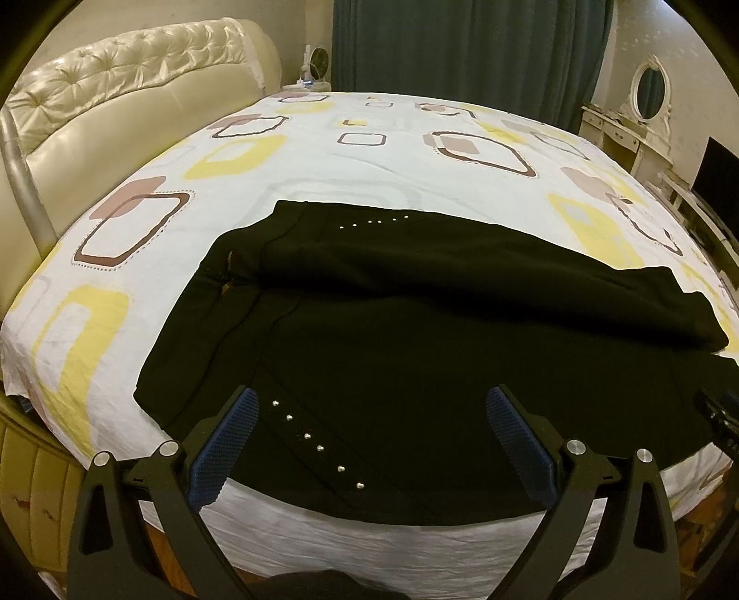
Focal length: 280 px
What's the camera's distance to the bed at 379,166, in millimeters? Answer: 464 millimetres
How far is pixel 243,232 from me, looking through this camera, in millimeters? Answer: 273 millimetres
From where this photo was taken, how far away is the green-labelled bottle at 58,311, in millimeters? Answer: Not visible
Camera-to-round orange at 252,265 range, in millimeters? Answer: Not in frame
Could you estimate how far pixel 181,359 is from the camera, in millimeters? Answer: 192 millimetres
